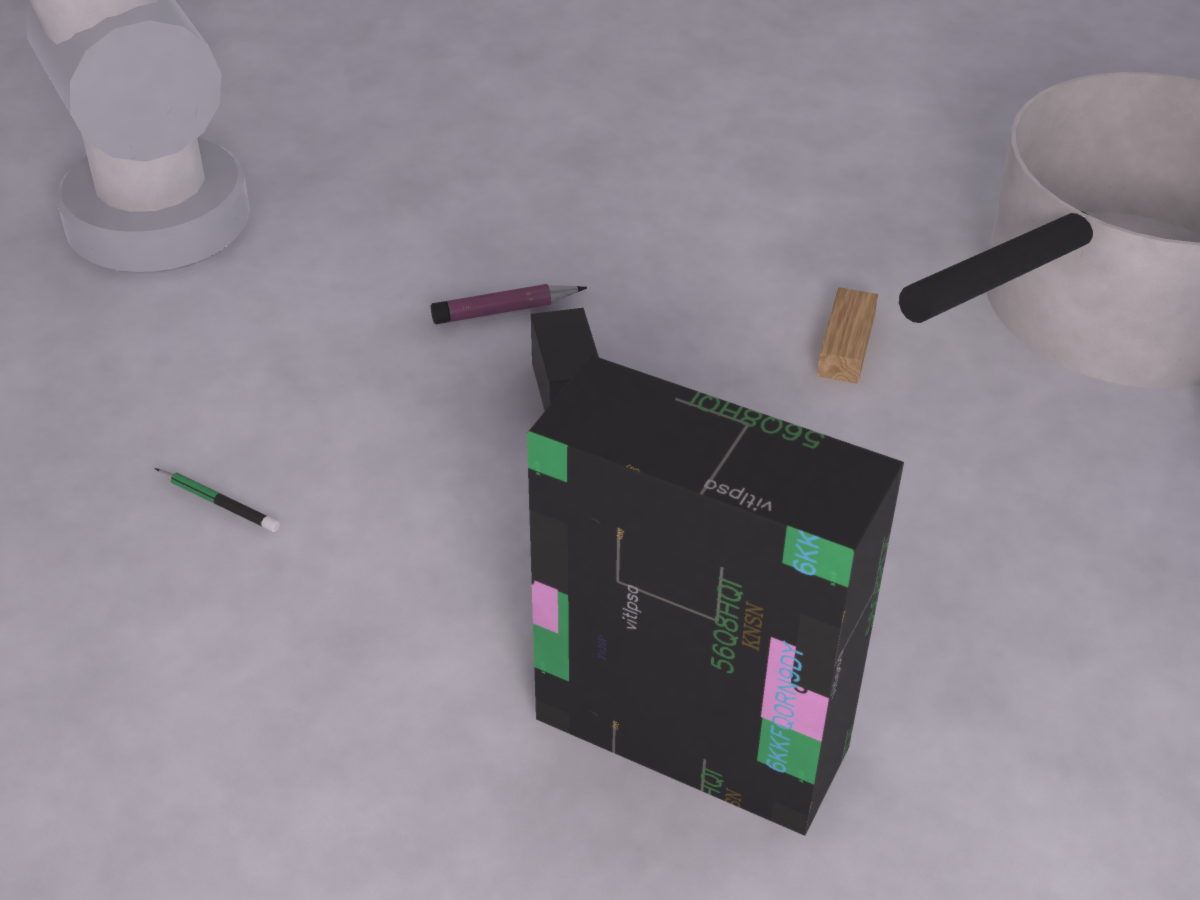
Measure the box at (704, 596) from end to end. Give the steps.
Actual span ≈ 16.5 cm
Opposite edges: (530, 537), (866, 652)
Span in pixels = √((866 − 530)² + (652 − 537)²) = 355 px
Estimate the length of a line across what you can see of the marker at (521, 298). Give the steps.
Actual span ≈ 10.7 cm
Opposite edges: (431, 314), (586, 287)
Span in pixels = √((586 − 431)² + (314 − 287)²) = 157 px
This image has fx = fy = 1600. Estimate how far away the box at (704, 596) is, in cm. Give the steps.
Depth = focal length × actual span / span in pixels = 1600 × 16.5 / 355 = 74.4 cm
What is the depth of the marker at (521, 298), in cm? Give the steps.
Depth = focal length × actual span / span in pixels = 1600 × 10.7 / 157 = 109.0 cm
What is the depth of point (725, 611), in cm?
70.3
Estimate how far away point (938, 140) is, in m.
1.238
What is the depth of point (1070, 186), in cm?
114.4
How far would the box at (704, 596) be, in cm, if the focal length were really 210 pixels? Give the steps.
Depth = focal length × actual span / span in pixels = 210 × 16.5 / 355 = 9.8 cm
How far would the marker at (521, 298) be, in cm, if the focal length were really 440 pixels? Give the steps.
Depth = focal length × actual span / span in pixels = 440 × 10.7 / 157 = 30.0 cm
